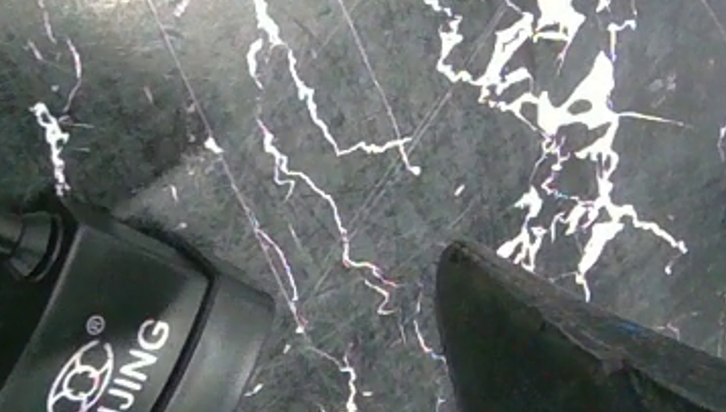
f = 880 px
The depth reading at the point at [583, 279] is 0.284m.
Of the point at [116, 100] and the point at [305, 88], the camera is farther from the point at [305, 88].
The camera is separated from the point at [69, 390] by 0.150m.
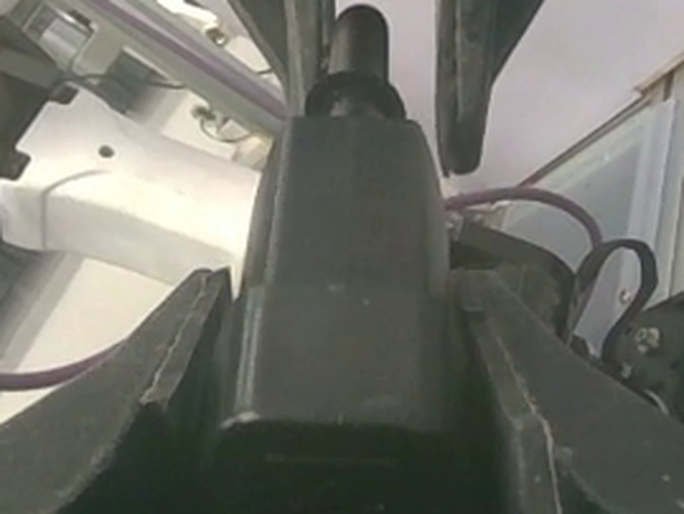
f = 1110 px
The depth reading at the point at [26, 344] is 2.419m.
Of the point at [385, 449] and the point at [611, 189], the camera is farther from the point at [611, 189].
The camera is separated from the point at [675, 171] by 0.683m.
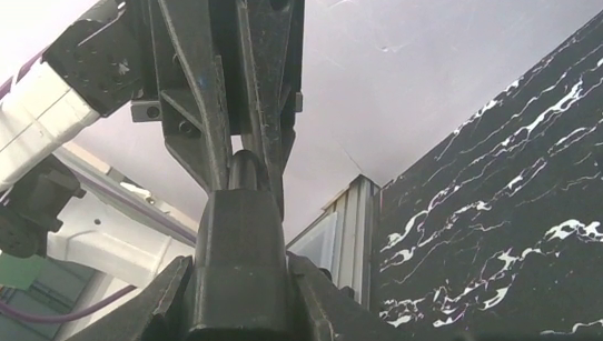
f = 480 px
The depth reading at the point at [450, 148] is 0.622m.
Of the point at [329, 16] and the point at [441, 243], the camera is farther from the point at [329, 16].
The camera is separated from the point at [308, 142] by 0.758m.
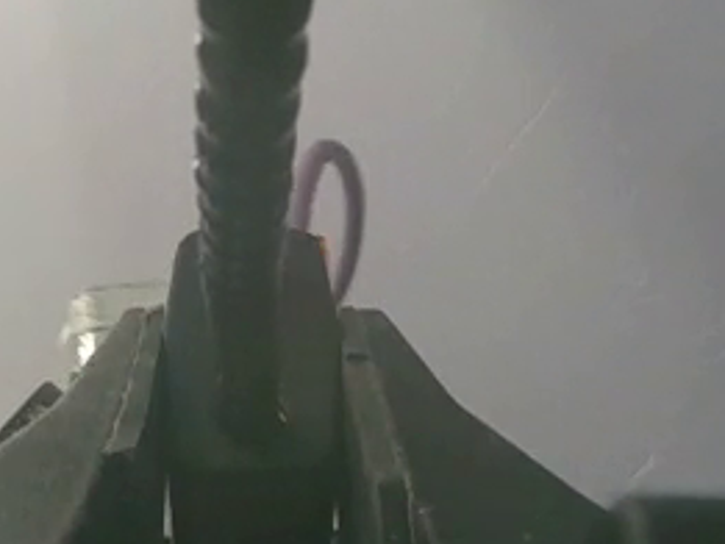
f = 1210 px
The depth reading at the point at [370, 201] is 0.790m.
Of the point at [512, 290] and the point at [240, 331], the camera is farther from the point at [512, 290].
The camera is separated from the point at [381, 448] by 0.101m.
